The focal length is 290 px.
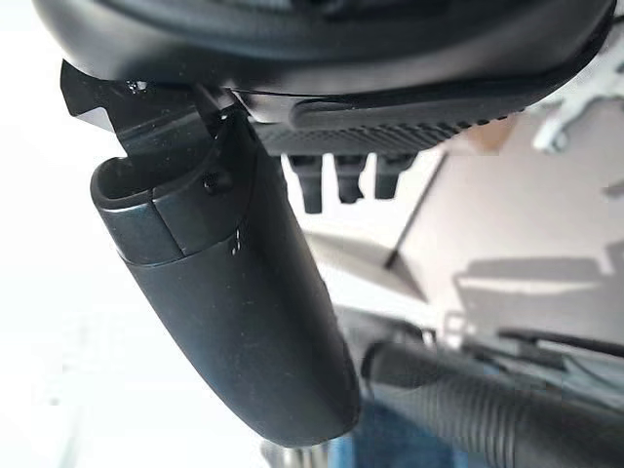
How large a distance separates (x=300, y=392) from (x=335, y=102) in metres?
0.084

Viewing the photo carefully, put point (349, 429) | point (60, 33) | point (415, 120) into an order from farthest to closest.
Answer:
point (349, 429) > point (415, 120) > point (60, 33)

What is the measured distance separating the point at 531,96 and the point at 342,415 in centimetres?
10.6

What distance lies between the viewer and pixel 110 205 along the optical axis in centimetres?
6.0

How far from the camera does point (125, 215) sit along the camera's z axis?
0.198ft

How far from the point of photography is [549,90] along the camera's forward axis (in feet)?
0.203

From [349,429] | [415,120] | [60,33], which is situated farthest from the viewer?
[349,429]

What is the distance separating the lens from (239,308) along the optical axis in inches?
2.93

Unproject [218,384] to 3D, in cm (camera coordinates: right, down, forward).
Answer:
(-2.7, 4.1, 8.6)

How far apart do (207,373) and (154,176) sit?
0.184 feet

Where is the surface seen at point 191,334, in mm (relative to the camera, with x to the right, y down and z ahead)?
(-31, 24, 76)

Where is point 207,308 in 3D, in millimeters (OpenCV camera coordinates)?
(-25, 16, 72)

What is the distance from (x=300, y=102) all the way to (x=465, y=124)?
41mm

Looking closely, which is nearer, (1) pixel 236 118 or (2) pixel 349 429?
(1) pixel 236 118

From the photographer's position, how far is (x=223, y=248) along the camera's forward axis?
66 mm

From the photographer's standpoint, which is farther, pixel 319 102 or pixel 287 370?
pixel 287 370

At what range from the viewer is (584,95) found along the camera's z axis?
2.248ft

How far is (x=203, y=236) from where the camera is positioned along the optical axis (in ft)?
0.208

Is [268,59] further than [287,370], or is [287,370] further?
[287,370]

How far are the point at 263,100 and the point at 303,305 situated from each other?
0.176 ft

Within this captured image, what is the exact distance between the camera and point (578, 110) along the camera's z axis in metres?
0.712

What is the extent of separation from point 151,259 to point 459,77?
0.075m

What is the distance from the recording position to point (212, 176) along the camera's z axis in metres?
0.060
